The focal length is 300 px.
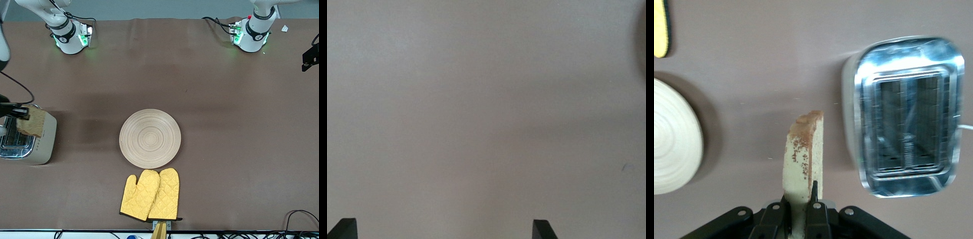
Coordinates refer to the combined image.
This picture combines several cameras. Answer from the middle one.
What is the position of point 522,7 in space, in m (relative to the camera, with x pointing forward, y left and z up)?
(0.599, -0.071, 0.223)

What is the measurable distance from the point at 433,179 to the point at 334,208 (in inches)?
9.71

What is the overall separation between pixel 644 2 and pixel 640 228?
0.500 m

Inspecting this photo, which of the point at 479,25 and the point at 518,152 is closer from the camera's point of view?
the point at 479,25

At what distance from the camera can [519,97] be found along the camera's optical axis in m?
0.636

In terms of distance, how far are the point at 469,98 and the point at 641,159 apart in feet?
1.334

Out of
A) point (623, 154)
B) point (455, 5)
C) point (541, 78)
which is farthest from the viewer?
point (623, 154)

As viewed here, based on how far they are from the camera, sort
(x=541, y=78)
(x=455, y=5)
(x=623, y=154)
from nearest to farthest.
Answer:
1. (x=455, y=5)
2. (x=541, y=78)
3. (x=623, y=154)

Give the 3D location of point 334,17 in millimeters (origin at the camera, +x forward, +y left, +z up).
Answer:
(581, 307, 208)

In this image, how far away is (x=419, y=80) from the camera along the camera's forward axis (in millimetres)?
616

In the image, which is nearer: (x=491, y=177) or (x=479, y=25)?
(x=479, y=25)

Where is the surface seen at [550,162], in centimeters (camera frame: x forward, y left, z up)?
(67.0, -14.1, -9.5)

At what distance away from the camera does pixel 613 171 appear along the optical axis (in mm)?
684

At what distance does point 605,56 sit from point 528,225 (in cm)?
41.2

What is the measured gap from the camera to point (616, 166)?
681 mm

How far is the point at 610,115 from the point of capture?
25.86 inches

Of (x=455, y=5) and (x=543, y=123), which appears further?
(x=543, y=123)

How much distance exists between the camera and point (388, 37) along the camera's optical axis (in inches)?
23.41

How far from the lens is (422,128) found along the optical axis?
63.7cm

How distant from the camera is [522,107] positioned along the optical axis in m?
0.641

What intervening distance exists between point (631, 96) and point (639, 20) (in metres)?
0.153

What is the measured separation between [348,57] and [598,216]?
65.8cm

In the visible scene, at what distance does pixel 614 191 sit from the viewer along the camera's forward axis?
0.693m
